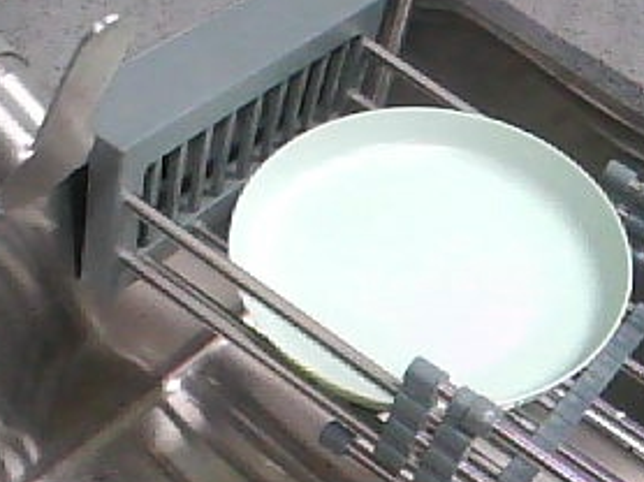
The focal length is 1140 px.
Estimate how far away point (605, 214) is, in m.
0.548
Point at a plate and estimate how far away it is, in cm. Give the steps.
Location: (443, 239)
Edge pixels: (297, 139), (599, 346)
Apparent size = sqrt((599 - 297)^2 + (346 - 139)^2) = 366 px
Physical size ≈ 17.7 cm
Distance = focal length * physical size / apparent size = 1140 * 17.7 / 366 = 55.1 cm
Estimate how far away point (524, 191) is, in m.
0.571
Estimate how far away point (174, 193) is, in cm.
50.7
